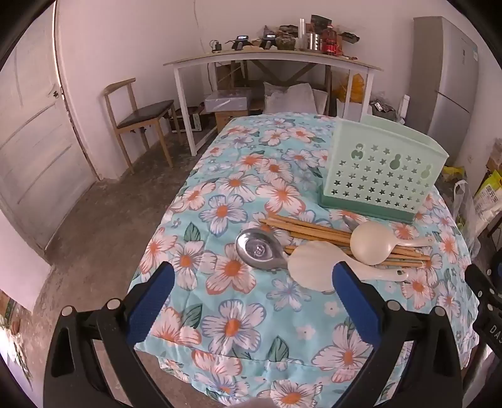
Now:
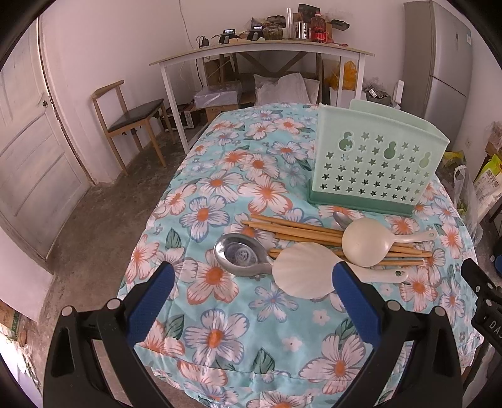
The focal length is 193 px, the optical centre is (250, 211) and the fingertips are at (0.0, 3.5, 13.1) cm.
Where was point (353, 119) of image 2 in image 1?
[365, 132]
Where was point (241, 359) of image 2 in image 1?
[257, 347]
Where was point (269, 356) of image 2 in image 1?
[284, 343]
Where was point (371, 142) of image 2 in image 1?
[379, 154]
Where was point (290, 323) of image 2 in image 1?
[304, 312]
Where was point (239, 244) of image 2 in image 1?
[257, 240]
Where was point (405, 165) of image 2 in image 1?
[408, 175]
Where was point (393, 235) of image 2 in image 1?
[396, 238]
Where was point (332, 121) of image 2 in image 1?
[347, 133]
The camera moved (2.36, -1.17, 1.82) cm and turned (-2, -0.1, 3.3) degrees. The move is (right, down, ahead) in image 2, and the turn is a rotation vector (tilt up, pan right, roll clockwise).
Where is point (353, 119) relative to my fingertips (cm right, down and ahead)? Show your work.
Same point in image 1: (365, 132)
Lens distortion: too large to triangulate
Depth by eye ≈ 16.6 cm
Right of the camera ≈ 10.9 cm
Down from the camera ≈ -9.8 cm
Offset = (right, down, depth) - fingertips = (10.9, -9.8, 16.6) - (0.0, 3.5, 13.1) = (10.9, -13.3, 3.5) cm
Would the fingertips close on that exact spot? no
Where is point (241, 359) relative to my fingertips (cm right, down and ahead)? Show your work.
Same point in image 1: (257, 347)
Lens distortion: too large to triangulate
Depth by eye ≈ 14.4 cm
Right of the camera ≈ -0.9 cm
Down from the camera ≈ 14.1 cm
Offset = (right, down, depth) - fingertips = (-0.9, 14.1, 14.4) - (0.0, 3.5, 13.1) = (-0.9, 10.6, 1.3) cm
Would the fingertips close on that exact spot? no
